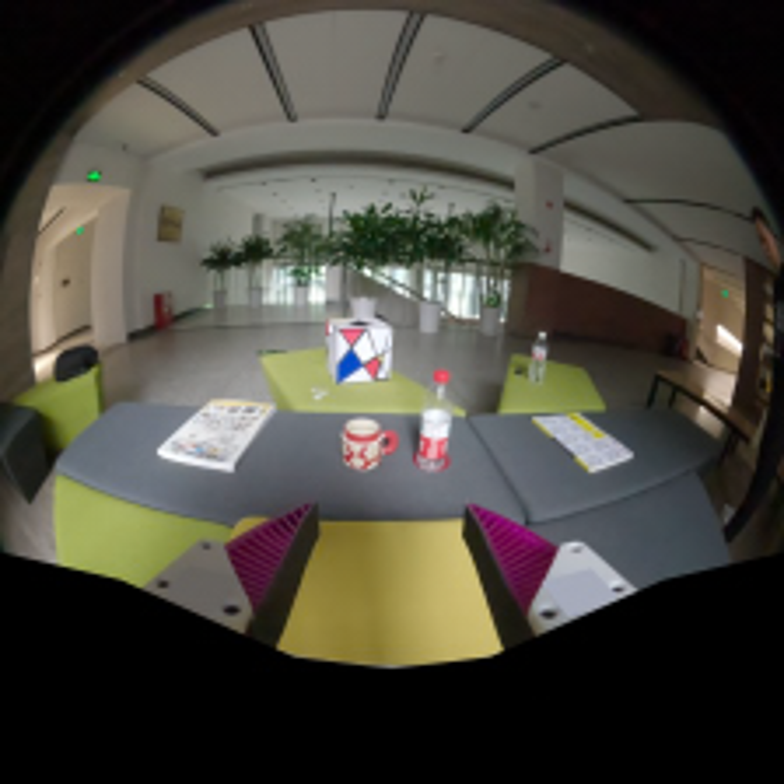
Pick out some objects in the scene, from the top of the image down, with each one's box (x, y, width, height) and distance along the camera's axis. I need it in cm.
green potted plant: [399, 189, 45, 143]; 363.6 cm
green potted plant: [462, 203, 77, 133]; 363.7 cm
green potted plant: [329, 203, 73, 115]; 338.6 cm
framed wall picture: [158, 206, 28, 36]; 366.2 cm
green potted plant: [276, 217, 50, 87]; 546.7 cm
green potted plant: [420, 217, 49, 115]; 366.3 cm
green potted plant: [238, 234, 38, 74]; 518.5 cm
green potted plant: [200, 242, 42, 66]; 522.8 cm
red fire extinguisher box: [154, 290, 18, 39]; 382.7 cm
colorful geometric box: [326, 318, 66, 67]; 108.4 cm
clear water bottle: [528, 332, 18, 50]; 127.2 cm
green stool: [497, 354, 109, 59]; 127.2 cm
clear water bottle: [413, 371, 39, 101]; 62.9 cm
white book: [158, 399, 118, 73]; 70.8 cm
yellow and white booklet: [532, 413, 102, 59]; 74.8 cm
red and white mug: [340, 416, 59, 56]; 64.0 cm

